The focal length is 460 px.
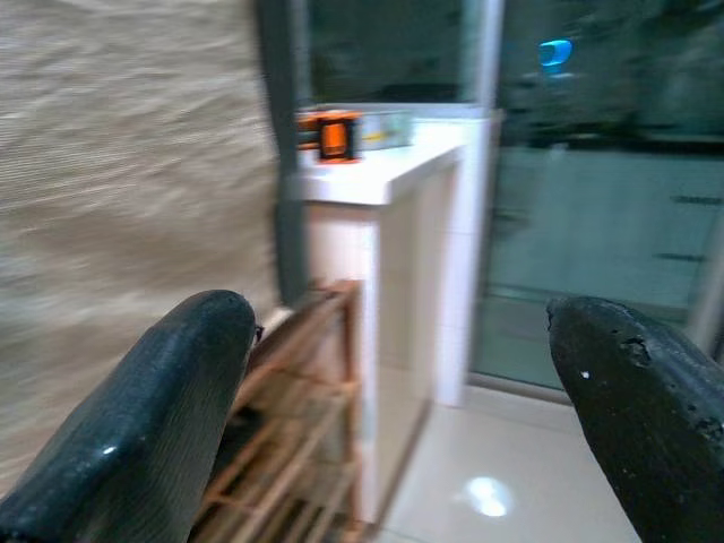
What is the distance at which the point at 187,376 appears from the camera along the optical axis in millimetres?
67

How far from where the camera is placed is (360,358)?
74.3 centimetres

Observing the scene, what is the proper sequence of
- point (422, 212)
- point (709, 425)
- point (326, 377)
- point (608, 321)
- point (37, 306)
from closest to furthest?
point (709, 425) → point (608, 321) → point (37, 306) → point (326, 377) → point (422, 212)

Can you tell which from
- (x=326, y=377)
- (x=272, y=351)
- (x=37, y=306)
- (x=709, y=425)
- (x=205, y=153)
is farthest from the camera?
(x=326, y=377)

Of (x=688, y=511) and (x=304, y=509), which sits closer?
(x=688, y=511)

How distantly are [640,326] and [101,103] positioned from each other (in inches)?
12.64

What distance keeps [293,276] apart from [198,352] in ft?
1.615

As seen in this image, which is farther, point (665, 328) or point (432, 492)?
point (432, 492)

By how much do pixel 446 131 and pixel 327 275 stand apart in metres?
0.526

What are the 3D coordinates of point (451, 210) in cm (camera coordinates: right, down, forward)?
(21.3, -13.2, 108.7)

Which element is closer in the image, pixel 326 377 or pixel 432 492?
pixel 326 377

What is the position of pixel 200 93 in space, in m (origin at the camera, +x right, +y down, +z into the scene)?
(-0.128, -0.137, 0.361)

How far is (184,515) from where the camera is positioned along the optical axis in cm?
7.0

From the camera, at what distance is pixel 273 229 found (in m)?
0.490

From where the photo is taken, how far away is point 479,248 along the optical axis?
1115mm

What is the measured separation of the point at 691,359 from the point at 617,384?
12 mm

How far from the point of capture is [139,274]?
333mm

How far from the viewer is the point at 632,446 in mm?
73

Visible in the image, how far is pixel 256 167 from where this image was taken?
440mm

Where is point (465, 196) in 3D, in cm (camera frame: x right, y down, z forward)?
(24.2, -16.4, 107.1)

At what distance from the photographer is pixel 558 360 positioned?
0.097m

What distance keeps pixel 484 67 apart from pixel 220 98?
859 mm

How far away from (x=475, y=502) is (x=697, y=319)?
693mm
